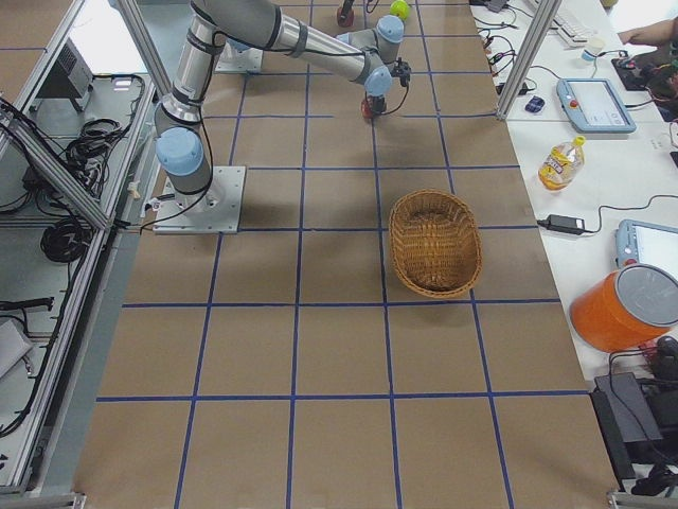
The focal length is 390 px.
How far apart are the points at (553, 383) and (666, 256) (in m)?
0.604
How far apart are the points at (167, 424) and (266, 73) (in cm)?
126.5
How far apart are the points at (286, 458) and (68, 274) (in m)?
1.548
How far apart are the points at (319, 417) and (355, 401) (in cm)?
9.3
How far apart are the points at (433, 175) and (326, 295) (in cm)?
54.3
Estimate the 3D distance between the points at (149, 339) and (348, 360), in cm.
51.7
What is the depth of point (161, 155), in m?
1.018
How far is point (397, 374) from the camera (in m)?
0.971
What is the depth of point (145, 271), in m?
1.115
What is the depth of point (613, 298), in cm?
94.3
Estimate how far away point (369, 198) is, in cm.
123.3
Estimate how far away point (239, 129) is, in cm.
138.9
